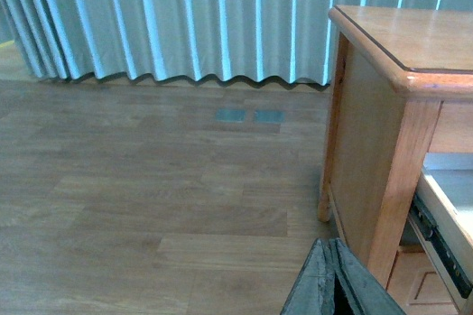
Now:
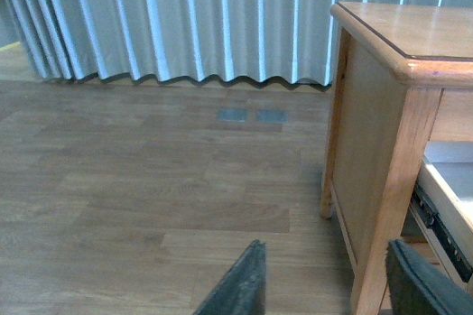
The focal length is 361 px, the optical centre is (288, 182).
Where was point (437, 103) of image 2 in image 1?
[436, 115]
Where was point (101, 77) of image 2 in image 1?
[97, 76]
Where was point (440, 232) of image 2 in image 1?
[439, 245]
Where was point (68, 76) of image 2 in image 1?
[63, 75]
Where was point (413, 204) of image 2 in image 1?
[412, 215]
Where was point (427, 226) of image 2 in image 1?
[425, 239]
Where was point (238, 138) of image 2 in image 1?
[236, 139]
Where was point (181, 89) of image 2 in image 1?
[178, 89]
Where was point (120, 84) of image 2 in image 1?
[117, 83]
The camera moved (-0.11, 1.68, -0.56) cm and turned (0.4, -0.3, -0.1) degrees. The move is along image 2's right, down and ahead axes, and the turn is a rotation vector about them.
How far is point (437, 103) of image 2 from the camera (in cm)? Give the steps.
In image 1: (436, 115)
Lens distortion: small
Without the rotation = (436, 115) rotated by (-0.4, 0.3, 0.1) degrees = (438, 118)
Shift in y = 118 − 103 = 15 px
Pixels from centre = 118 − 182 = -64 px
Depth = (focal length × move down − pixels from centre × move ahead) / shift = (361 × 1.68 − (-64) × (-0.56)) / 15 = (606.48 − 35.84) / 15 = 570.64 / 15 = 38.0 cm
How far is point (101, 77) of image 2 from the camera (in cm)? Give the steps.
In image 1: (97, 76)
Lens distortion: small
Without the rotation = (97, 76) rotated by (-0.4, 0.3, 0.1) degrees = (100, 79)
Shift in y = 79 − 77 = 2 px, too small to triangulate
Depth ≈ 196.4 cm
